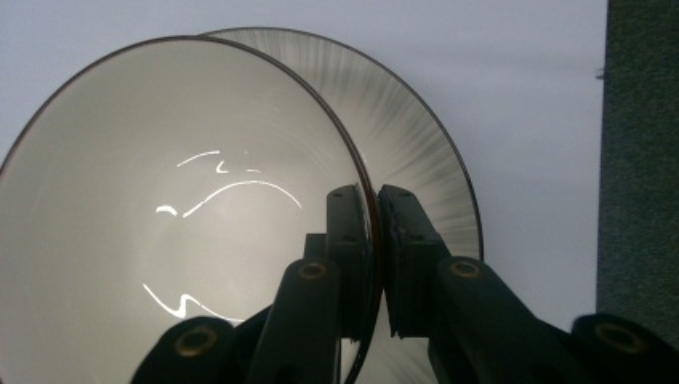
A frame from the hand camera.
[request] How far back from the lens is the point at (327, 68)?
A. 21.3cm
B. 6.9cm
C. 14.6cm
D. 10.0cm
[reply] C
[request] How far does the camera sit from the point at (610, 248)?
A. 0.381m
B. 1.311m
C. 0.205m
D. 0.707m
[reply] D
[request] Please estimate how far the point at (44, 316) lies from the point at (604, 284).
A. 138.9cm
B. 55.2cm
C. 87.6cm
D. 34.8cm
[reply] C
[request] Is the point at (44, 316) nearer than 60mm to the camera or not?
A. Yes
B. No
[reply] B
